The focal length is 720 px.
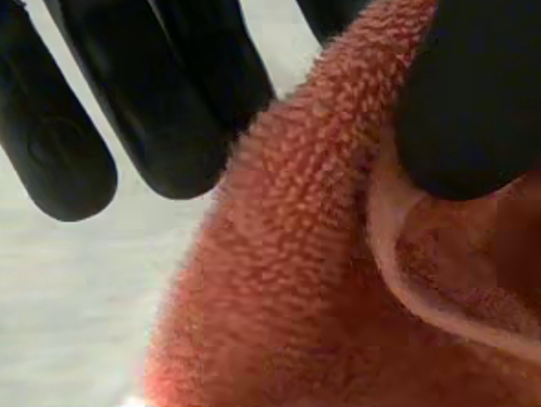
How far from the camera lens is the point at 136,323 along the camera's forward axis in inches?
18.57

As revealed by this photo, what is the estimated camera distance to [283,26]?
0.521 meters

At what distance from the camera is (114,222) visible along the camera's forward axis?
46.9cm

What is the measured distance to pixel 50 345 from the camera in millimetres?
453

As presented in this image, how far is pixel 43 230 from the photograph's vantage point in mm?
452

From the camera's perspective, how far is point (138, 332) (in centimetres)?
47.3

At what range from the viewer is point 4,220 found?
1.459 ft

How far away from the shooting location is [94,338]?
1.515ft

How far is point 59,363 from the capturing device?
45.5 centimetres
